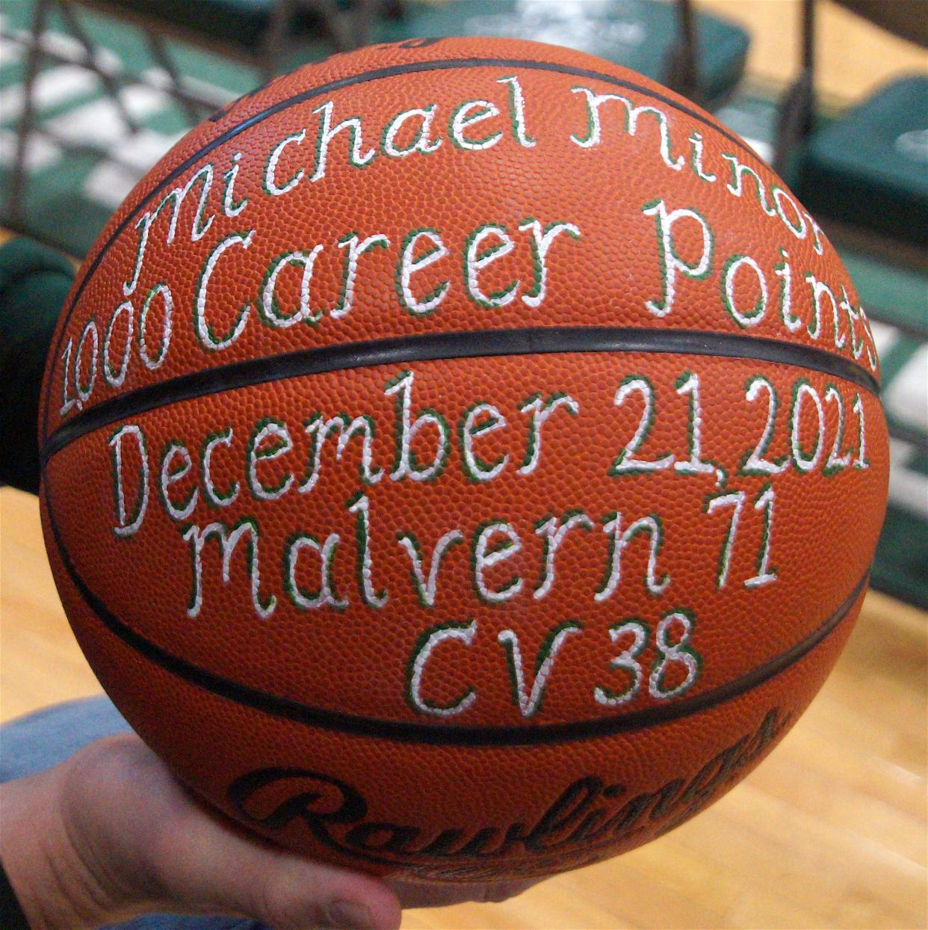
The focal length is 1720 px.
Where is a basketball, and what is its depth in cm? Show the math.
Pixel: (463, 461)
Endpoints: (46, 520), (879, 403)
Apparent span = sqrt((879 - 46)^2 + (520 - 403)^2) = 841 px
True span ≈ 23.7 cm
Depth = focal length * true span / apparent span = 1720 * 23.7 / 841 = 48.5 cm
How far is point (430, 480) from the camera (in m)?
0.46
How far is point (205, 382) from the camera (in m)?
0.48
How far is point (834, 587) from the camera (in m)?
0.51
